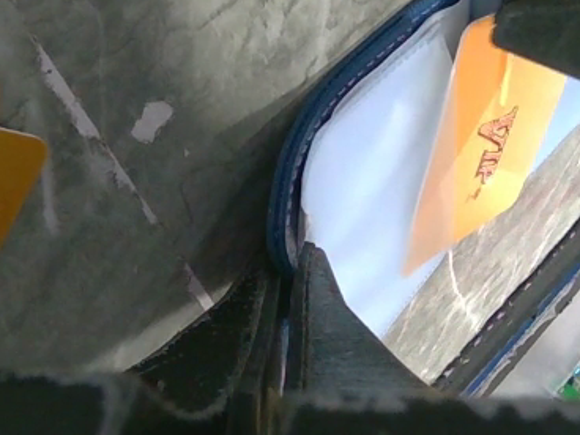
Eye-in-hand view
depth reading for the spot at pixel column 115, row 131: 4.0 inches
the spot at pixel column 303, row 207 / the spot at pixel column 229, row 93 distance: 1.4 inches
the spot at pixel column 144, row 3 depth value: 3.7 inches
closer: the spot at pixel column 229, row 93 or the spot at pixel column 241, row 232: the spot at pixel column 229, row 93
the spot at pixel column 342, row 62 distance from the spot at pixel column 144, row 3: 2.0 inches
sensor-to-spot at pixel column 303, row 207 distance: 5.5 inches
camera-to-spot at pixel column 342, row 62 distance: 5.2 inches
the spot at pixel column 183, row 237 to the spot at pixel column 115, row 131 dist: 1.2 inches
